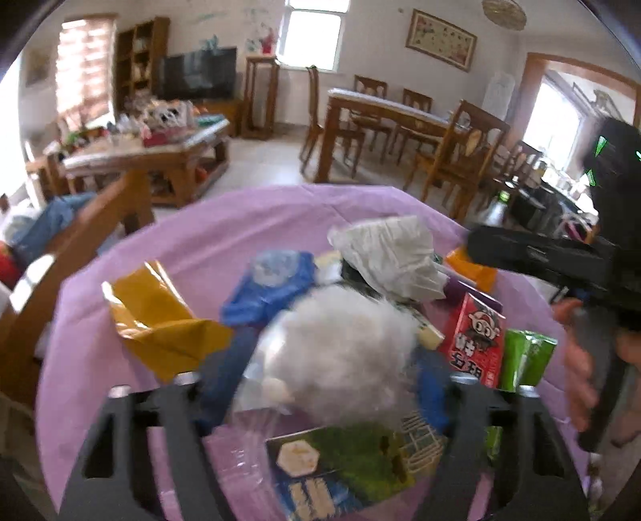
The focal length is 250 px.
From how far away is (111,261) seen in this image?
208 millimetres

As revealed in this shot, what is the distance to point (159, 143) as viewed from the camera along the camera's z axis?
3.882 feet

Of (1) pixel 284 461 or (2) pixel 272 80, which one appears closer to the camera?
(1) pixel 284 461

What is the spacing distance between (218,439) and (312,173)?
2124mm

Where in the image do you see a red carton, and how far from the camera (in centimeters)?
(477, 341), 15.3 centimeters

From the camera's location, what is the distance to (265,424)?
137 millimetres

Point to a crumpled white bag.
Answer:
[393, 253]

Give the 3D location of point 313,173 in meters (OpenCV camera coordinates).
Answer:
(-0.081, -0.822, 2.032)

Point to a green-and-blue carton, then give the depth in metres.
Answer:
[341, 465], 0.099 metres

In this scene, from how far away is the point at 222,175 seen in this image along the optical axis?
183.1 centimetres

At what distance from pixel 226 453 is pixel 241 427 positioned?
0.023 metres

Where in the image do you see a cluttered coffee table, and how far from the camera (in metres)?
(160, 150), 1.138 metres

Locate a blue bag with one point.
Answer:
(269, 289)

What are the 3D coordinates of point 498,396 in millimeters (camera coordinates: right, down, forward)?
(61, 44, 62)

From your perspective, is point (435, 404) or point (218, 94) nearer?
point (435, 404)

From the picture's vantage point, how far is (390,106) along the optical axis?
1.500m

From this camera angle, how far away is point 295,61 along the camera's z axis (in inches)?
89.40

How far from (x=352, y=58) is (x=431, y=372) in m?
3.344

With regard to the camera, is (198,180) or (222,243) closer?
(222,243)

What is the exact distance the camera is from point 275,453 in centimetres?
9.9

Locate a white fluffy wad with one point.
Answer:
[341,349]

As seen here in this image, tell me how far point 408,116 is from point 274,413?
1.858 m

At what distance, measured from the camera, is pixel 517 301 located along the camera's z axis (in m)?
0.254
